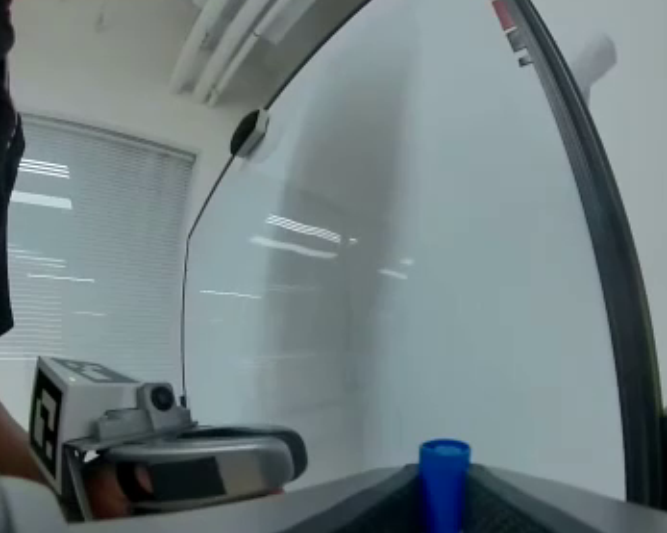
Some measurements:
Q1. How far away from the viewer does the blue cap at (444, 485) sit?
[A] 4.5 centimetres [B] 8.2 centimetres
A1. B

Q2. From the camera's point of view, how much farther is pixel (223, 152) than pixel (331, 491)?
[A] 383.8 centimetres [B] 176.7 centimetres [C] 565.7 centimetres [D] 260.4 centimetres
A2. B

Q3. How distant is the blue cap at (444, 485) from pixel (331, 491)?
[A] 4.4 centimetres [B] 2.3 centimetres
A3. A

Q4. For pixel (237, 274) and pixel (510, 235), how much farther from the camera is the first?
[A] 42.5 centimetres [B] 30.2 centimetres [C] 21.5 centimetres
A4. A

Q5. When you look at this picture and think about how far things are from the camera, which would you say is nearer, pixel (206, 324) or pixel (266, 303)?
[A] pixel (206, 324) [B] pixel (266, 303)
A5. B

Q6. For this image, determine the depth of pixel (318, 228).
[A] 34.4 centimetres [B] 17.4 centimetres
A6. A

